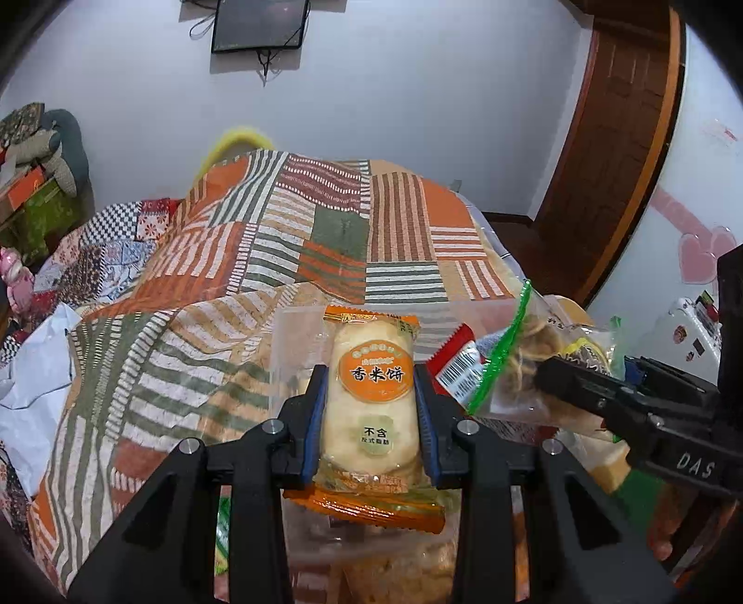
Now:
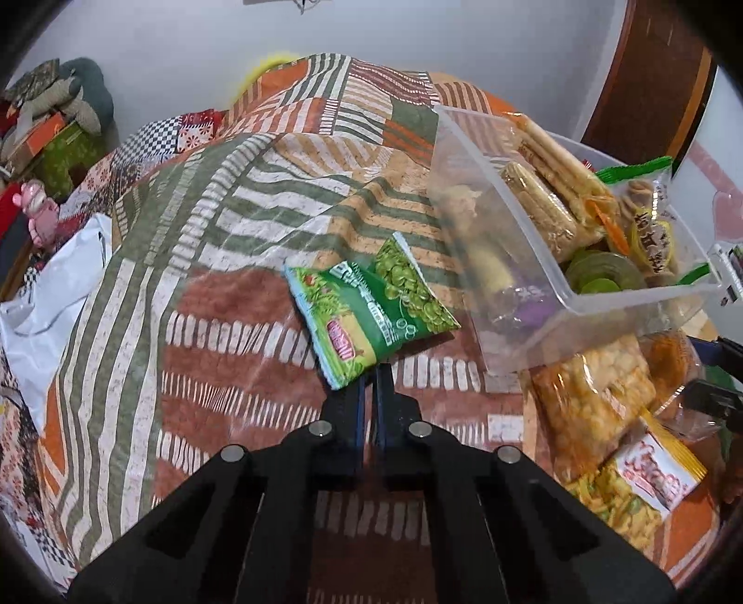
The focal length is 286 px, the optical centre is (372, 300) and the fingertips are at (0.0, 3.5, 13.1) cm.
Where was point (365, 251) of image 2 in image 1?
[227, 440]
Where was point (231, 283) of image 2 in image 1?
[143, 458]
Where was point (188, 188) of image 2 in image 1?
[110, 369]
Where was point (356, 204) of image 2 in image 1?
[220, 401]
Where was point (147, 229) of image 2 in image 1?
[90, 394]
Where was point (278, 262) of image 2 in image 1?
[168, 447]
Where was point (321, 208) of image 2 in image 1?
[200, 398]
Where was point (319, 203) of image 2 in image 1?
[198, 394]
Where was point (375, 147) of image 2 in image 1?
[276, 292]
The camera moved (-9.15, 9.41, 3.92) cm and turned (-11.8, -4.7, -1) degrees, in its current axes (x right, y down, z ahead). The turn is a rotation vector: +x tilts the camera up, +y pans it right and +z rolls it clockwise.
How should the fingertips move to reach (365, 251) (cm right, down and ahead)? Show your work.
Match in image 1: (227, 440)
Lens distortion: too large to triangulate
Depth by eye ≈ 16.2 cm
Right of the camera = (x - centre x) × depth / focal length = (365 - 372) × 16.2 / 286 = -0.4 cm
Down from the camera = (y - centre y) × depth / focal length = (251 - 300) × 16.2 / 286 = -2.8 cm
Offset = (right, down, depth) - fingertips = (-0.4, -2.8, 16.2) - (0.0, 3.5, 13.1) = (-0.4, -6.3, 3.1) cm
Between the fingers? no
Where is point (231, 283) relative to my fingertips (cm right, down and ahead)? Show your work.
Match in image 1: (143, 458)
Lens distortion: too large to triangulate
Depth by eye ≈ 13.8 cm
Right of the camera ≈ -7.4 cm
Down from the camera ≈ -0.9 cm
Offset = (right, down, depth) - fingertips = (-7.4, -0.9, 13.8) - (0.0, 3.5, 13.1) = (-7.4, -4.4, 0.7) cm
Between the fingers? no
